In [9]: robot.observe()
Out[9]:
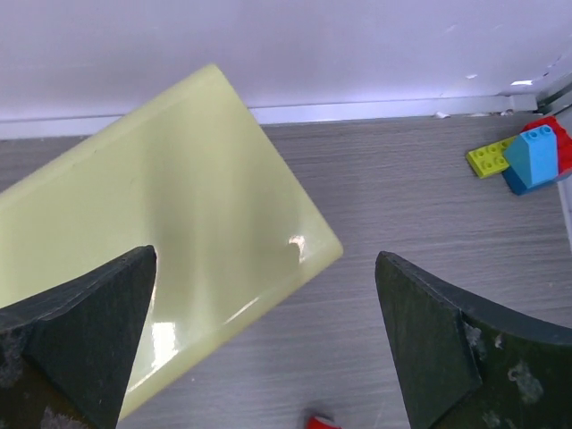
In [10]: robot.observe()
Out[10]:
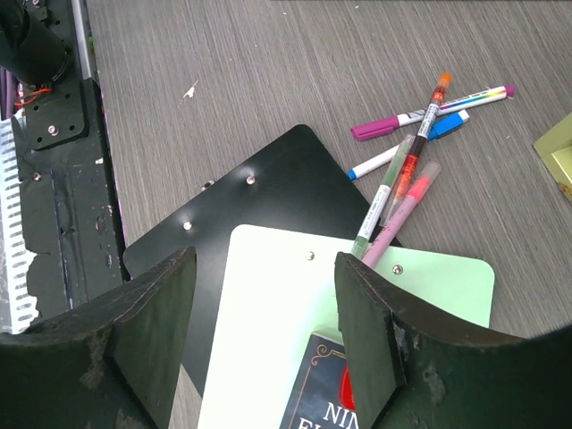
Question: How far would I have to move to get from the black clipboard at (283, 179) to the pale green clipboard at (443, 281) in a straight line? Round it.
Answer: 16 cm

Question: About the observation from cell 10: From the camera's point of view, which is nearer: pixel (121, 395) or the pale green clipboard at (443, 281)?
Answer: pixel (121, 395)

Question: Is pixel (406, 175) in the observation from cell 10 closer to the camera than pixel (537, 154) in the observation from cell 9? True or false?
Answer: true

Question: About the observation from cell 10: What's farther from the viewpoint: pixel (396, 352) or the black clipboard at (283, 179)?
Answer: the black clipboard at (283, 179)

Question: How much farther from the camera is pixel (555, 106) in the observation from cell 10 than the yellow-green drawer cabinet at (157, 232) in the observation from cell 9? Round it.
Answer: 12 cm

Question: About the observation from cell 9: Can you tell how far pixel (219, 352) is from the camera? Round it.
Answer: 39 cm

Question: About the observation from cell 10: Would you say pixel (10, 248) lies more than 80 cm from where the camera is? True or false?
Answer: false

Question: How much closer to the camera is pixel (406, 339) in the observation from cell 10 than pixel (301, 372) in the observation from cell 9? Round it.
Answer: 32 cm

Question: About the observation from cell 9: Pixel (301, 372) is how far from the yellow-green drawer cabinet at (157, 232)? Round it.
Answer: 25 cm

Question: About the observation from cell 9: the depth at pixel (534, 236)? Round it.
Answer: 45 cm

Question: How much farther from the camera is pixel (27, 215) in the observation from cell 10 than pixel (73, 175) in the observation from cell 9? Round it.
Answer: 18 cm

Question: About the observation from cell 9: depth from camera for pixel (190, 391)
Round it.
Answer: 38 cm

